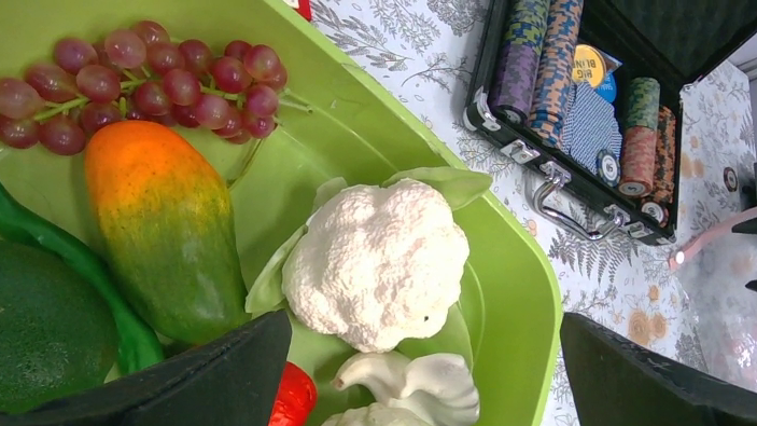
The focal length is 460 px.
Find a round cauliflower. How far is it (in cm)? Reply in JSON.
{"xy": [375, 263], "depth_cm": 25.5}
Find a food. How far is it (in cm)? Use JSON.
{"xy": [159, 198], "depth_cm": 21.7}
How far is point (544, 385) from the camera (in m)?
0.316
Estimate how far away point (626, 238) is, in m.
0.534
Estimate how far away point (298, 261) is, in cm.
26.8
